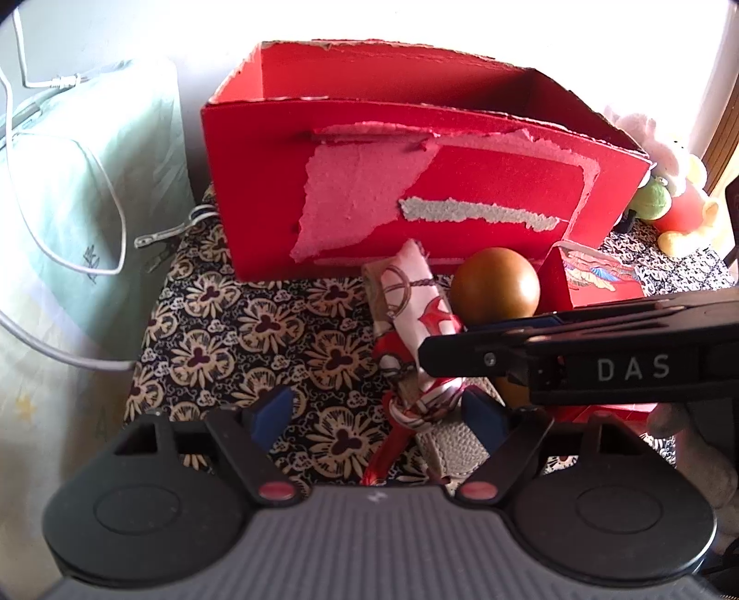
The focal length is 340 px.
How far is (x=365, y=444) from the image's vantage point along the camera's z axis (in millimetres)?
176

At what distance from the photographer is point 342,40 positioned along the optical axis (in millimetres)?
255

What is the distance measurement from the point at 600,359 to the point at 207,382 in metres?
0.196

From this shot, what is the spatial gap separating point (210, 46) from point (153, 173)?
7.25 inches

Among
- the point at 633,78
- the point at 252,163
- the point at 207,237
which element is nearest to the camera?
the point at 252,163

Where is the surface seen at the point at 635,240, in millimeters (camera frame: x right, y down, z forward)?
(329, -90, 350)

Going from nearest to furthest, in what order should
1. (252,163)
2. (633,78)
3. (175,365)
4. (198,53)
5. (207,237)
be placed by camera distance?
(252,163), (175,365), (207,237), (198,53), (633,78)

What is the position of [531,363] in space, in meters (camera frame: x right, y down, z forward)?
(0.049, 0.017, 0.104)

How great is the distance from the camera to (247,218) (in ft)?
0.626

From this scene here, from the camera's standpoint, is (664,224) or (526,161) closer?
(526,161)

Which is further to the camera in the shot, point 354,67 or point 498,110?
point 498,110

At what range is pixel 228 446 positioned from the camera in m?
0.073

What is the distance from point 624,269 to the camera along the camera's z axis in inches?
9.05

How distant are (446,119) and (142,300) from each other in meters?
0.335

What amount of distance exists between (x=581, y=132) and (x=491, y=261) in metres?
0.184

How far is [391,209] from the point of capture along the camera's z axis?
201 mm

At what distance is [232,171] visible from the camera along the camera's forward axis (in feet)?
0.535

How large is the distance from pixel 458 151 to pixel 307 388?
0.157 m

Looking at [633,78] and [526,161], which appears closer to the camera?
[526,161]

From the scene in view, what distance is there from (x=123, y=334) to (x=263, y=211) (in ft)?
0.765

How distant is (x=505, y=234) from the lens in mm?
228

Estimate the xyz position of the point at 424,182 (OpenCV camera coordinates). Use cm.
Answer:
(2.6, -7.2, 18.7)

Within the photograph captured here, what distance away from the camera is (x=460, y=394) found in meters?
0.150
